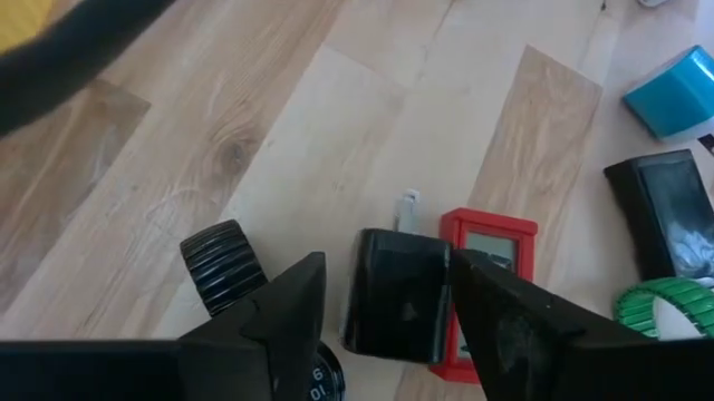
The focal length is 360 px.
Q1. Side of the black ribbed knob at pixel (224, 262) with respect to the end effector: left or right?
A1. Left, as far as I can tell.

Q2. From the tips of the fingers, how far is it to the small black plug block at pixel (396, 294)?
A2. It's 0.9cm.

